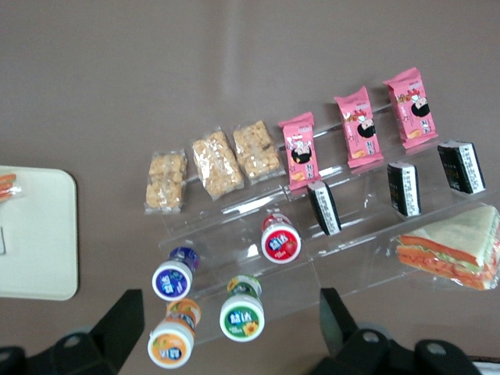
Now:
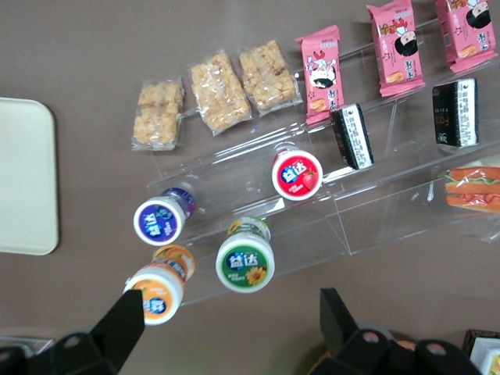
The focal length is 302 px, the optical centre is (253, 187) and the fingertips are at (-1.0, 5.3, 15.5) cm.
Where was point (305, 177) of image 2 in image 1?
[287, 246]
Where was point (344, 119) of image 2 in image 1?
[316, 197]
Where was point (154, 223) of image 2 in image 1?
[168, 283]
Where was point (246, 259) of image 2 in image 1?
[242, 316]
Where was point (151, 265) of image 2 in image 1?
[167, 320]
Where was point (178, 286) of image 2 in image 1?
[190, 336]
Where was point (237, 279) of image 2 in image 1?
[236, 331]
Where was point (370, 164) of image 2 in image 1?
[338, 231]
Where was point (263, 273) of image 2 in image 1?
[256, 326]
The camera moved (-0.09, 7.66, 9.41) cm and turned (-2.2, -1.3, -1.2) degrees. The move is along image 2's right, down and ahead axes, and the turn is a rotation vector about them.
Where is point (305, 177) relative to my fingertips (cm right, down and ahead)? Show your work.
Match in image 1: (287, 246)
Lens distortion: small
With the camera's turn undone = (287, 246) rotated by (2.2, 1.3, 1.2) degrees = (293, 235)
Parallax in y = 235 - 177 = 58 px
Pixels from centre = 235 - 187 = 48 px
Depth = (focal length * move down - pixels from centre * move ahead) / parallax = (302 * 7.66 - 48 * 9.41) / 58 = (2313.32 - 451.68) / 58 = 1861.64 / 58 = 32.1 cm
Right of the camera = (x - centre x) * depth / focal length = (305 - 253) * 32.1 / 302 = 5.5 cm
Down from the camera = (y - centre y) * depth / focal length = (177 - 187) * 32.1 / 302 = -1.1 cm
From the fingertips = (right, down, depth) - fingertips = (5.5, -1.1, 32.1) - (-1.0, 5.3, 15.5) = (6.5, -6.4, 16.6) cm
Would closing now pinch that exact spot? no
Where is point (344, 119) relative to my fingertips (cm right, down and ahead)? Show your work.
Match in image 1: (316, 197)
Lens distortion: small
With the camera's turn undone = (316, 197) rotated by (2.2, 1.3, 1.2) degrees = (323, 187)
Parallax in y = 187 - 119 = 68 px
Pixels from centre = 187 - 187 = 0 px
Depth = (focal length * move down - pixels from centre * move ahead) / parallax = (302 * 7.66 - 0 * 9.41) / 68 = (2313.32 - 0) / 68 = 2313.32 / 68 = 34.0 cm
Right of the camera ≈ 10.3 cm
Down from the camera ≈ -7.8 cm
From the fingertips = (right, down, depth) - fingertips = (10.3, -7.8, 34.0) - (-1.0, 5.3, 15.5) = (11.3, -13.1, 18.5) cm
Would closing now pinch that exact spot? no
